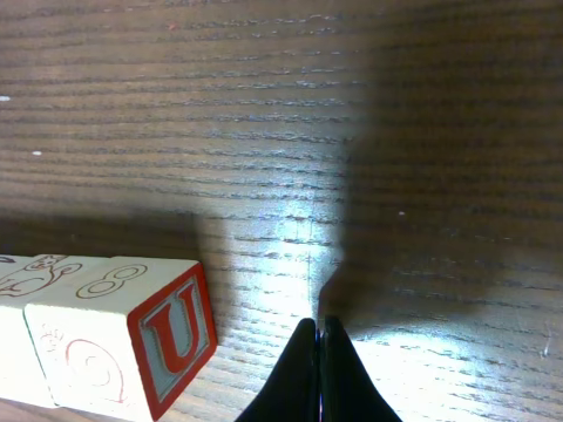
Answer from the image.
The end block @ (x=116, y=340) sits 3.4 inches from the camera.
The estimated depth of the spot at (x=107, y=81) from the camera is 4.0 inches.
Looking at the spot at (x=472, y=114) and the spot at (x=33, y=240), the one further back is the spot at (x=33, y=240).
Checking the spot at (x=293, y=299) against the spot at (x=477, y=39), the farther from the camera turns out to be the spot at (x=293, y=299).
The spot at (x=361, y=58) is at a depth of 3.0 inches.
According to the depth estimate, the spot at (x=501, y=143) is 2.9 inches from the camera.
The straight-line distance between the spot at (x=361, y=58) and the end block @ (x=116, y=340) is 3.2 inches.
